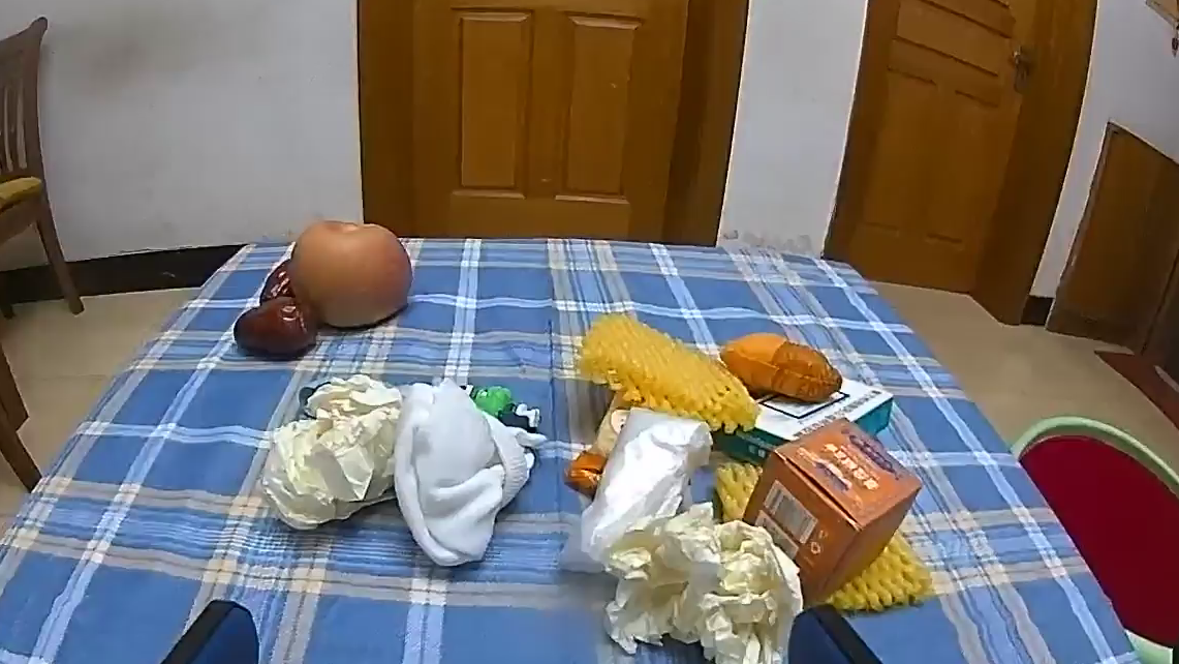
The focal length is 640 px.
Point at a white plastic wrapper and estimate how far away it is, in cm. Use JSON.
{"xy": [326, 471], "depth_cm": 22.6}
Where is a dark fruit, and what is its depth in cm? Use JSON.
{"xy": [279, 331], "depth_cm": 34.5}
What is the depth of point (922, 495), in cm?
27.6
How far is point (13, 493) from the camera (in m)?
0.995
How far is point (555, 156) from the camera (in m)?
1.751
